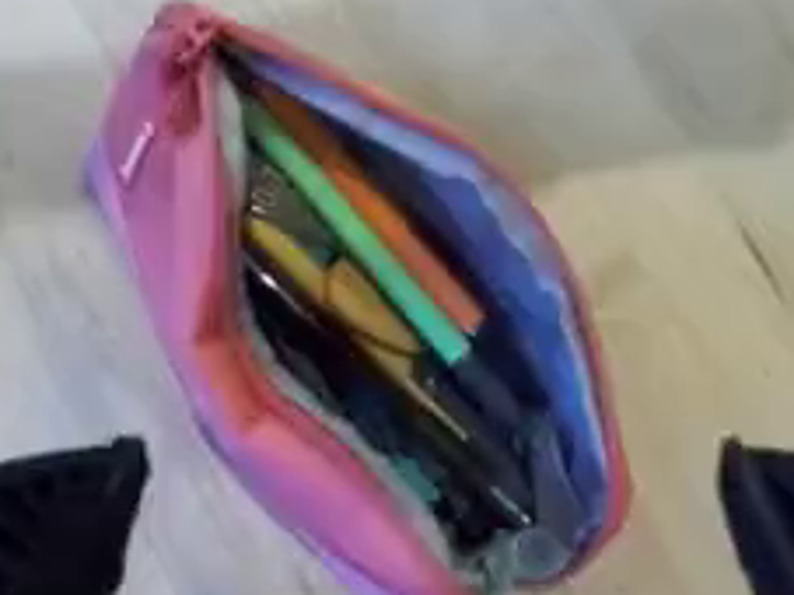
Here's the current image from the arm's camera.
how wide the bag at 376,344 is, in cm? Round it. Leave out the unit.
12
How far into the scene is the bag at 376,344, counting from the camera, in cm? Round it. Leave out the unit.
42
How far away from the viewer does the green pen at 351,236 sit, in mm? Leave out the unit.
415
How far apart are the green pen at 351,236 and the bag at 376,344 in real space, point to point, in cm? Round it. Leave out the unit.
4
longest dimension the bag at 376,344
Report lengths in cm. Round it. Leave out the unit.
21
